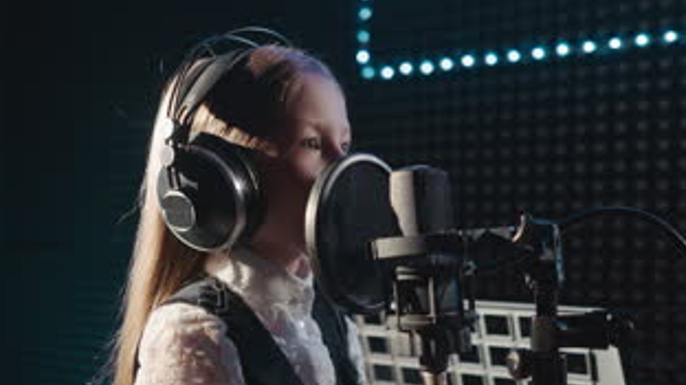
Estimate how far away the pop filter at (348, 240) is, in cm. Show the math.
Edge pixels: (353, 153), (353, 313)
True size ≈ 18.2 cm
Size in the image = 313 − 153 = 160 px
Focal length ≈ 750 px
Depth = focal length × true size / size in the image = 750 × 18.2 / 160 = 85.3 cm
